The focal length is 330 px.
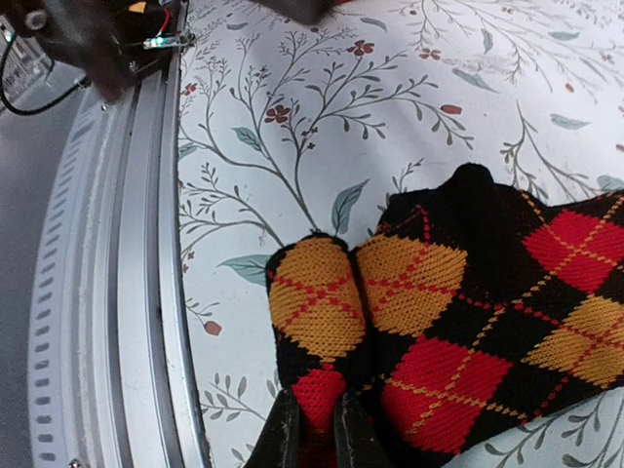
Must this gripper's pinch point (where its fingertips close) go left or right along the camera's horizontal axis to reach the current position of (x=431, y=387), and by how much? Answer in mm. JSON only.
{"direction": "right", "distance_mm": 33}

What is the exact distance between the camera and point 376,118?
163 mm

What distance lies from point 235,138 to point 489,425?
180 mm

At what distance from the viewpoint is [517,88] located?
0.153 meters

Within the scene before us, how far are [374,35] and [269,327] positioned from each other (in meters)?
0.199

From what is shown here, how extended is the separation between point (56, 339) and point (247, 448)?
0.133 meters

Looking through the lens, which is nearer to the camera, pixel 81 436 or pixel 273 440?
pixel 273 440

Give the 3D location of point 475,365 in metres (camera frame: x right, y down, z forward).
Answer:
(0.049, 0.040, 0.087)

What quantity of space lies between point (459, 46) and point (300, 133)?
0.403 feet

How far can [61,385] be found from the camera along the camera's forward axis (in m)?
0.132

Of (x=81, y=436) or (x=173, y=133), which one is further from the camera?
(x=173, y=133)

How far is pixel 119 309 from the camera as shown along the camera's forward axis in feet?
0.481

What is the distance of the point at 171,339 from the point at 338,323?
8.6 centimetres

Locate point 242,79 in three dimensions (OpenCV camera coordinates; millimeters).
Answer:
(-49, -105, 210)

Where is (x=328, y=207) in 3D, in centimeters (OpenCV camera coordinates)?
(0.6, -1.1, 14.5)

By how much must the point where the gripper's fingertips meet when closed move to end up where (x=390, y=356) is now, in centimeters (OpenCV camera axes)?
(2.1, -1.6, -0.2)

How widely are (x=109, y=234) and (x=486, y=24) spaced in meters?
0.289

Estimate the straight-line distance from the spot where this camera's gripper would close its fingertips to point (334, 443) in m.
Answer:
0.031

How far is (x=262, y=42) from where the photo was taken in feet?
0.754

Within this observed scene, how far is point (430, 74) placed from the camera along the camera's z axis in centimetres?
17.1

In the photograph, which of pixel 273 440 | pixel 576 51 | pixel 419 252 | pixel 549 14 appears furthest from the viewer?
pixel 549 14

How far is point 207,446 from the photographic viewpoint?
0.354ft

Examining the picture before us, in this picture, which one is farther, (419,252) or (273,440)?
(419,252)

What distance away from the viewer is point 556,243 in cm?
10.0

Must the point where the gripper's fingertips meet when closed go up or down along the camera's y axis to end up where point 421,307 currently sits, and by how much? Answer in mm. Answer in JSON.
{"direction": "up", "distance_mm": 30}

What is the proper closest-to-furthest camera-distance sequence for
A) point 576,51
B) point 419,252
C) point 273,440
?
point 273,440 → point 419,252 → point 576,51

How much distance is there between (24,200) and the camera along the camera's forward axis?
0.736 feet
